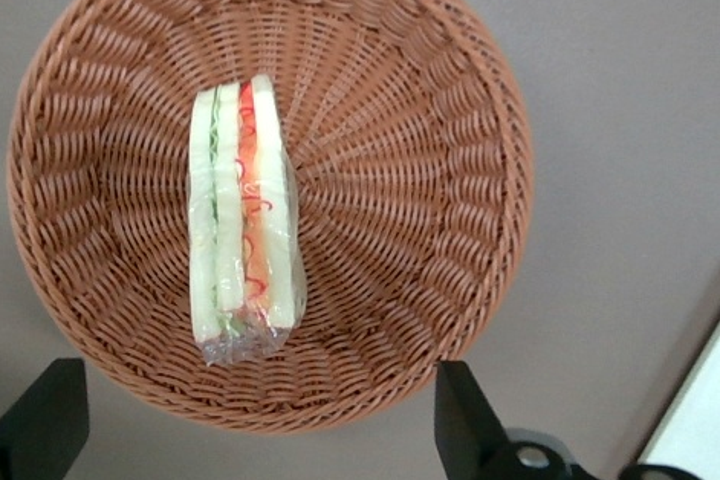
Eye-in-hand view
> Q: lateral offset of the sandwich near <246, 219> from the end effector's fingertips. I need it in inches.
left: 0.7 inches
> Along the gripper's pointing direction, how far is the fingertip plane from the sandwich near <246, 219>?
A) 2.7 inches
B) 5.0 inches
B
